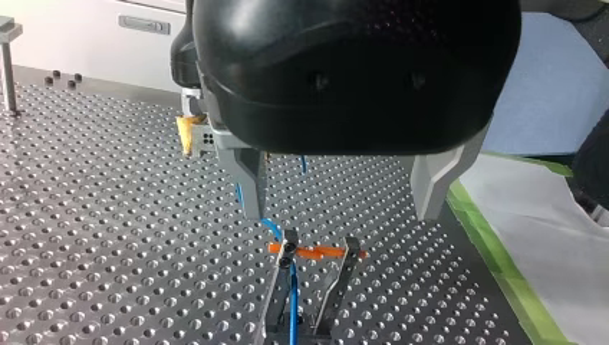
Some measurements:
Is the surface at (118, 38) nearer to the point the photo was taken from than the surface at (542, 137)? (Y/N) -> N.
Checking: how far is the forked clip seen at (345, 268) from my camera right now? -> Roughly 17.0cm.
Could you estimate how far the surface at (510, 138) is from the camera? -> Looks like 85.5cm.
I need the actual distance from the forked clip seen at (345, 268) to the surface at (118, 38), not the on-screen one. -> roughly 104.0cm
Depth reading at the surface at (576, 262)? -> The depth is 54.7cm.
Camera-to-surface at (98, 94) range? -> The surface at (98, 94) sits about 62.2cm away.
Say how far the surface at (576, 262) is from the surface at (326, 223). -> Estimated: 32.8cm.
